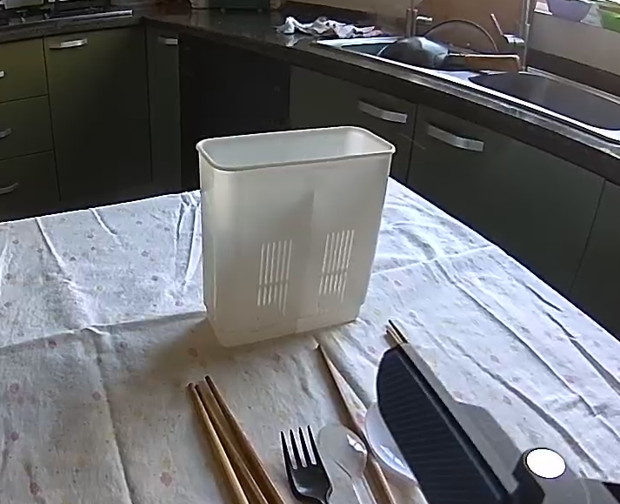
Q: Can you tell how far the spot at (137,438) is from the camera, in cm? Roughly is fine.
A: Around 34 cm.
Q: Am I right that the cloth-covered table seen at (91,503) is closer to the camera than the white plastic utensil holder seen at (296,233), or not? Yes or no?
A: Yes.
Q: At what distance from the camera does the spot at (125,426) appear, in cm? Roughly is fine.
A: 35 cm or so.
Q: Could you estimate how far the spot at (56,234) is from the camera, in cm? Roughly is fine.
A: I'd say 56 cm.
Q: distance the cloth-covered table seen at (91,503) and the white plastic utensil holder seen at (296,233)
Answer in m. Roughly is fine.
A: That's roughly 0.24 m.
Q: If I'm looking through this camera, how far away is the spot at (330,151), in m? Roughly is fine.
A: It's 0.44 m away.
